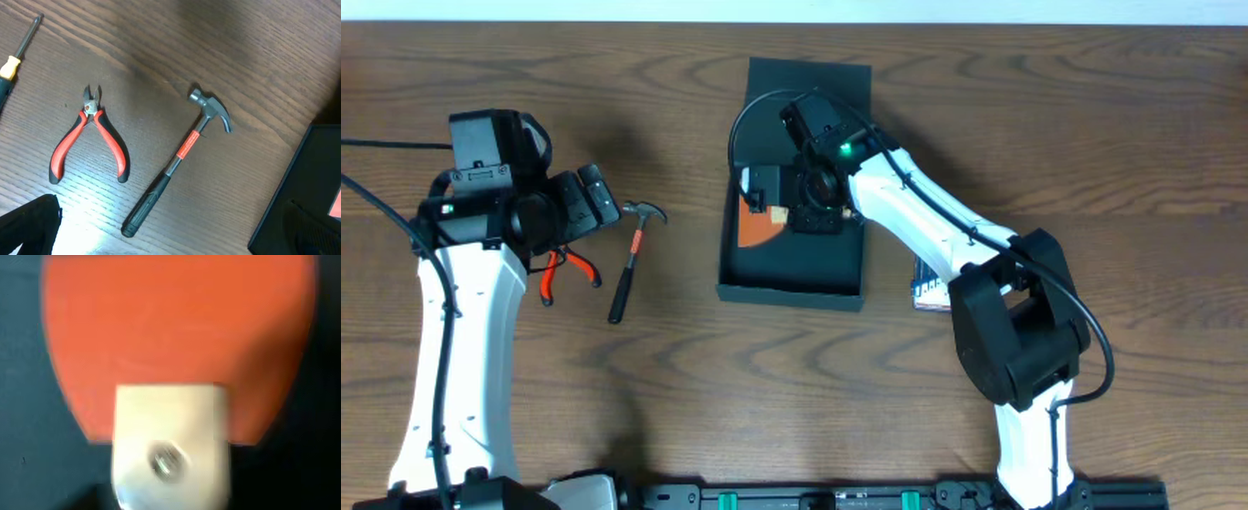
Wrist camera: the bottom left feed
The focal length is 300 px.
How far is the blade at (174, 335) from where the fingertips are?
Around 5.4 centimetres.
